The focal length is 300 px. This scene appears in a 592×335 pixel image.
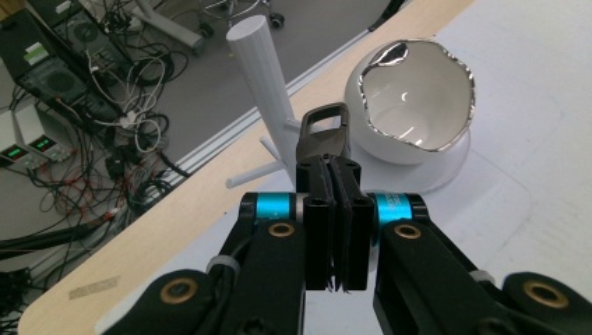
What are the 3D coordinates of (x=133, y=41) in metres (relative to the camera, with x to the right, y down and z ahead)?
(-0.849, -0.660, 1.568)

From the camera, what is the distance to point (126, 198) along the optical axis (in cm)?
114.3

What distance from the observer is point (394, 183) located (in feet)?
1.15

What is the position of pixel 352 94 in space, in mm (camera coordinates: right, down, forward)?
(57, -74, 307)

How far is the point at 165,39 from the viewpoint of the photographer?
1.54 m

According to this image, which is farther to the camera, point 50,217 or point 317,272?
point 50,217

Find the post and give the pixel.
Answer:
(261, 90)

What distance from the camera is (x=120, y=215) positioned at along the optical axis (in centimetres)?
112.4

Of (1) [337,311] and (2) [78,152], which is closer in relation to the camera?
(1) [337,311]

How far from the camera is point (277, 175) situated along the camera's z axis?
15.33 inches

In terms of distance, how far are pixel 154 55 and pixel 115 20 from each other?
1.044 feet

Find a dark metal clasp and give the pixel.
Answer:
(323, 131)

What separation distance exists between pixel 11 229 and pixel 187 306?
161.5cm

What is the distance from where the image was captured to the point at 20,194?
126.5cm

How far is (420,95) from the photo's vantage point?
363 mm

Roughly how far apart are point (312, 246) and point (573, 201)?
38.6 cm

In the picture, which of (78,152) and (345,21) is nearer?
(78,152)

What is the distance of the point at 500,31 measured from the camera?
0.44 meters

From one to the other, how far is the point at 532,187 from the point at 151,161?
121.9 centimetres
